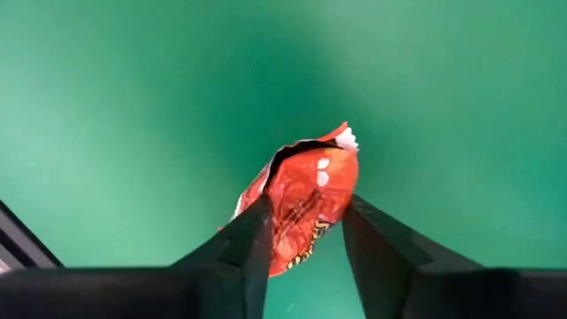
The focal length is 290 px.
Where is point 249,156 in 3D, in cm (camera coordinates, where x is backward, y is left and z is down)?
(-11.2, 1.3, -0.1)

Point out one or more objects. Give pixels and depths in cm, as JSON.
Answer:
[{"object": "orange-red candy", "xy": [306, 206], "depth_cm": 9.6}]

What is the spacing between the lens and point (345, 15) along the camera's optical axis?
9.5 centimetres

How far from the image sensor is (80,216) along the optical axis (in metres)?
0.122

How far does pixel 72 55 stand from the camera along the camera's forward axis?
9.9cm

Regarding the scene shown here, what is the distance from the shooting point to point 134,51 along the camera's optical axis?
0.099m

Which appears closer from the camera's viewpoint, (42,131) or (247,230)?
(247,230)

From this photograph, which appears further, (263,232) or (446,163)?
(446,163)

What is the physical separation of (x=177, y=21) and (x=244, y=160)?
54mm

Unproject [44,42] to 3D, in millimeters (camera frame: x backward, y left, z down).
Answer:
(-97, 81, -40)

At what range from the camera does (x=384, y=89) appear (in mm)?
103

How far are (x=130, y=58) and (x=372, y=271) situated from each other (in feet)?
0.342

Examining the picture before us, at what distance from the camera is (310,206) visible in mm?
96

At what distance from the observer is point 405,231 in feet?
0.241

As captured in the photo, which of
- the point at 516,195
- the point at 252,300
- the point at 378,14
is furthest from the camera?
the point at 516,195

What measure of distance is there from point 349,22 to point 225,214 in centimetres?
8.7

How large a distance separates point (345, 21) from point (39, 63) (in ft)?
0.350

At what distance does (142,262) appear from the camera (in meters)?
0.130
